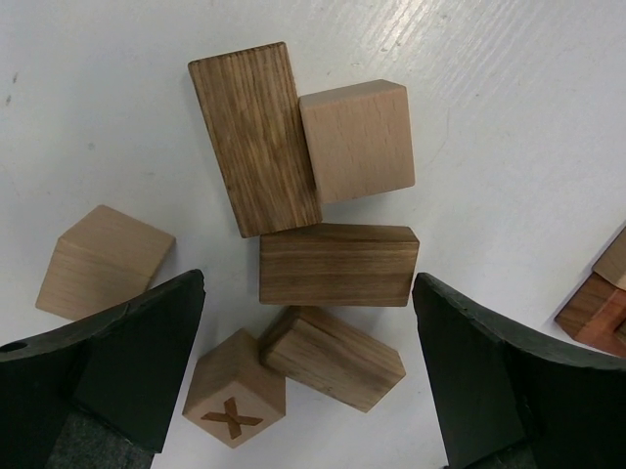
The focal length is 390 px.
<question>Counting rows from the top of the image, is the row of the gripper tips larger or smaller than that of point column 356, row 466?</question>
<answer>Smaller.</answer>
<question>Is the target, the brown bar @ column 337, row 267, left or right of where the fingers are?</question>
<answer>Right.</answer>
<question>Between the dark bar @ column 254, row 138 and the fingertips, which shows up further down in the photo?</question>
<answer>The fingertips.</answer>
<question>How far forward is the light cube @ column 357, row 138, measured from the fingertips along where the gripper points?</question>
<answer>0.4 in.</answer>
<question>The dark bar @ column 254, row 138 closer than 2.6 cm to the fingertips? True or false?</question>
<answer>False.</answer>
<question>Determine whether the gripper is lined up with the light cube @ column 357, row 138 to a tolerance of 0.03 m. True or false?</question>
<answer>False.</answer>
